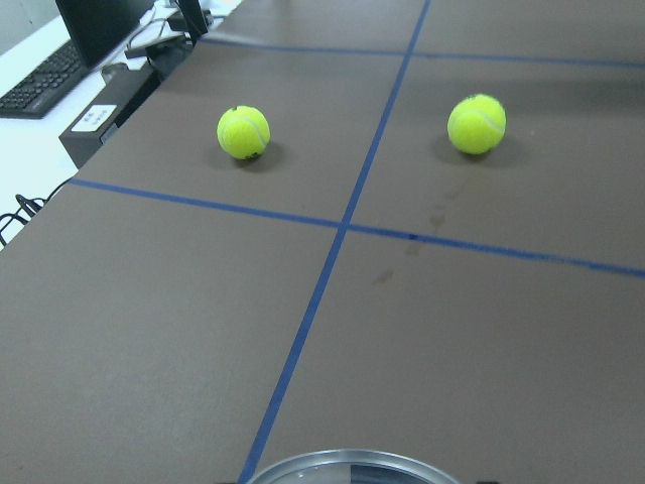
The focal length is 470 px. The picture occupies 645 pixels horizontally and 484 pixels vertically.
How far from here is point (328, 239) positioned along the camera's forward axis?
52.5 cm

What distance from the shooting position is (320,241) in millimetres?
525

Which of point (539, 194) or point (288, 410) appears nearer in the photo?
point (288, 410)

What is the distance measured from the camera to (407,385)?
0.401 metres

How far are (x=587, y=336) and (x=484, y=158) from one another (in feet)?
0.850

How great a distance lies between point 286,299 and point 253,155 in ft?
0.780

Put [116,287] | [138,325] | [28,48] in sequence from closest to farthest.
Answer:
[138,325] < [116,287] < [28,48]

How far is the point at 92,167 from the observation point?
2.173 feet

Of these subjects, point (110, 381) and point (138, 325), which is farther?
point (138, 325)

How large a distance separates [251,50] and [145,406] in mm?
665

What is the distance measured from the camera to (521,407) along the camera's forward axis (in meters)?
0.378

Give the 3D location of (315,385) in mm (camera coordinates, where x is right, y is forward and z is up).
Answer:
(-6, 409, -124)

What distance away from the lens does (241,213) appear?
1.865 ft

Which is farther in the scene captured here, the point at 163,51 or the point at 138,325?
the point at 163,51

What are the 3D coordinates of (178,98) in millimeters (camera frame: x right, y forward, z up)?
(-236, 769, 239)

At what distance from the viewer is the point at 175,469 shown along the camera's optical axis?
37.3cm

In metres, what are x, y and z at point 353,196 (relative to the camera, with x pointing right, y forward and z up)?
(0.037, 0.569, 0.058)

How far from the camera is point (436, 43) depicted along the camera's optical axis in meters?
0.801

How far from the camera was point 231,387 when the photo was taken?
41.6cm

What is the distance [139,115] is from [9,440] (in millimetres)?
508

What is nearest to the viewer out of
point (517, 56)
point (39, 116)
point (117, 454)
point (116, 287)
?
point (117, 454)

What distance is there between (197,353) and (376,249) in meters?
0.213

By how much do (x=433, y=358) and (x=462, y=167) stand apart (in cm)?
26.8
